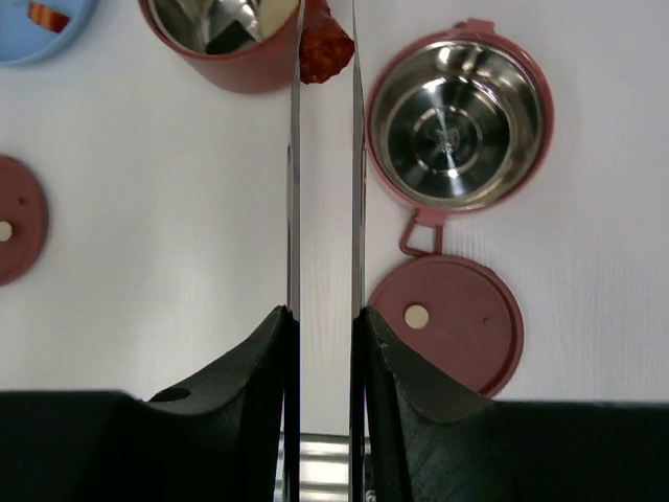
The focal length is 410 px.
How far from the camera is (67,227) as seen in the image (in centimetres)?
43.2

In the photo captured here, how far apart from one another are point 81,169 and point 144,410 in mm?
478

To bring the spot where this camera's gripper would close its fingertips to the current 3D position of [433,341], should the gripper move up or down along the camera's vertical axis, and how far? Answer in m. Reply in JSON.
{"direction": "down", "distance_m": 0.060}

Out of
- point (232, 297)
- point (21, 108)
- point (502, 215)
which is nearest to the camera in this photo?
point (502, 215)

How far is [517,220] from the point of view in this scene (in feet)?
1.218

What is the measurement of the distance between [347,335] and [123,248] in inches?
9.77

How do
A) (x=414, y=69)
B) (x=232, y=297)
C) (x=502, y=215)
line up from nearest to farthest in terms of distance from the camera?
(x=414, y=69)
(x=502, y=215)
(x=232, y=297)

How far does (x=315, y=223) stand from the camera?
0.396 m

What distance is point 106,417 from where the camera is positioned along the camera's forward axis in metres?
0.033

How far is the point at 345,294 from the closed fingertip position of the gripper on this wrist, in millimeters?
245

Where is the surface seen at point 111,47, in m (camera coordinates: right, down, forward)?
(-0.234, -0.217, 0.424)

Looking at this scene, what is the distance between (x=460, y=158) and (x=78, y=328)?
42.4 cm

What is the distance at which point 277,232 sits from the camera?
1.317 ft

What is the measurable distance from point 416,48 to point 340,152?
0.113 meters

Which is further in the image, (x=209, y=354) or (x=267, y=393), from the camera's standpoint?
(x=209, y=354)

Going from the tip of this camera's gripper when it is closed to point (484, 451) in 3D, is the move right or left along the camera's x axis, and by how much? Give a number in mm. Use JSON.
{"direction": "right", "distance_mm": 17}

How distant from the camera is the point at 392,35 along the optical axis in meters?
0.385

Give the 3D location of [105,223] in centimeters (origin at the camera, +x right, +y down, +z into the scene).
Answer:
(-24.1, -3.3, 42.6)

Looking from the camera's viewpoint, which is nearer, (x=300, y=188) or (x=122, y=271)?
(x=300, y=188)

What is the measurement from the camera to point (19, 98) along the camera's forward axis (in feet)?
1.441

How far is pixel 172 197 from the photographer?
416mm

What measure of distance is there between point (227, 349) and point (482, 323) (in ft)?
0.809

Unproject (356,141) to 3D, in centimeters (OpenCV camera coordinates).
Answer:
(2.1, -10.6, 38.6)

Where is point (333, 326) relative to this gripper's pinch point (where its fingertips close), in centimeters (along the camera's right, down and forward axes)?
(0.3, 4.9, 24.5)

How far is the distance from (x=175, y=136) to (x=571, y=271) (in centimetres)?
40.2

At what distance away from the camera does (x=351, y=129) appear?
391 millimetres

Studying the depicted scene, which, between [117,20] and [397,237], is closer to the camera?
[397,237]
